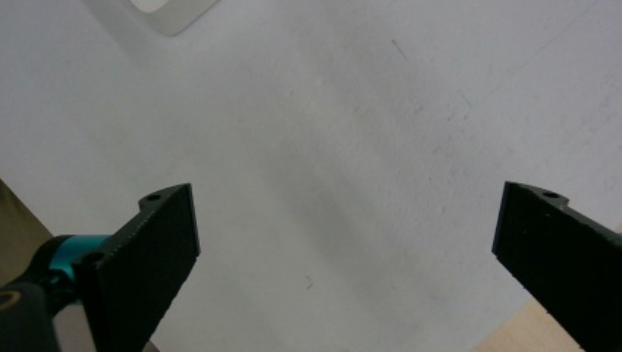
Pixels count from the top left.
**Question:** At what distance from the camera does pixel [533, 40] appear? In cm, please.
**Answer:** The camera is 19.8 centimeters from pixel [533, 40].

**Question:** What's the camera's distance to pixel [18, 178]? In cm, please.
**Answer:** Looks like 19.2 centimeters.

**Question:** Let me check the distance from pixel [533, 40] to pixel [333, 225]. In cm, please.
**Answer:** Around 17.0 centimeters, point to point.

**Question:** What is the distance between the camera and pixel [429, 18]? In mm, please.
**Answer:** 196 millimeters or so.

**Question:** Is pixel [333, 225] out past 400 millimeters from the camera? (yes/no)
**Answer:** no

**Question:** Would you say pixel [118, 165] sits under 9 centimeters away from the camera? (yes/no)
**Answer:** no

